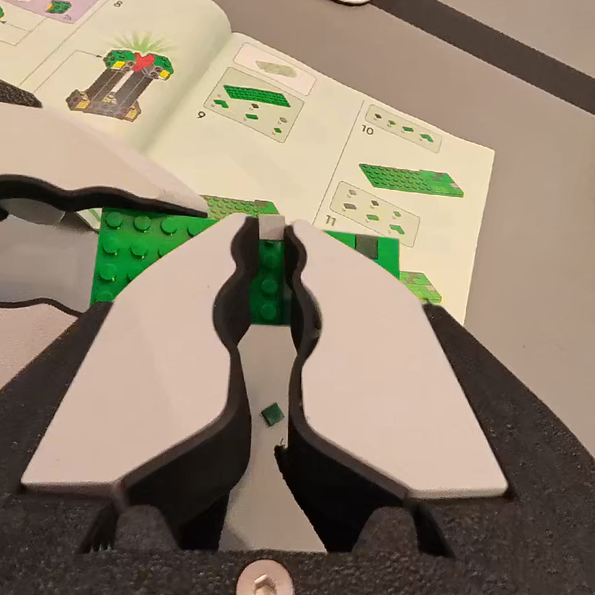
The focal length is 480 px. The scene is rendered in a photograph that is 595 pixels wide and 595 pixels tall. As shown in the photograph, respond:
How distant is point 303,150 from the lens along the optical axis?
29.0 centimetres

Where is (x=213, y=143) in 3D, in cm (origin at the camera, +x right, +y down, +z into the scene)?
(-5.0, -9.1, 27.3)

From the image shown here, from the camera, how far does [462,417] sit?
0.076 meters

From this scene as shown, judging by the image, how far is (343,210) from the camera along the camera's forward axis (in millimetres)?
280

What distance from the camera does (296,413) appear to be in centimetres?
7.5

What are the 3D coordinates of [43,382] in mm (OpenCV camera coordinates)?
(-41, 13, 76)

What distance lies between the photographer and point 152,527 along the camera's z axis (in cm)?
5.9

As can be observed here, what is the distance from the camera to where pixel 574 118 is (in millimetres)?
377

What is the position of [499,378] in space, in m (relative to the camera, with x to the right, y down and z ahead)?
(0.033, 0.013, 0.082)

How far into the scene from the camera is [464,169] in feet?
1.048

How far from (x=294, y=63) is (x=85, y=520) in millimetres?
319

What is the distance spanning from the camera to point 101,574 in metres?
0.052

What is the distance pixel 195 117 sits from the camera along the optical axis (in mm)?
277
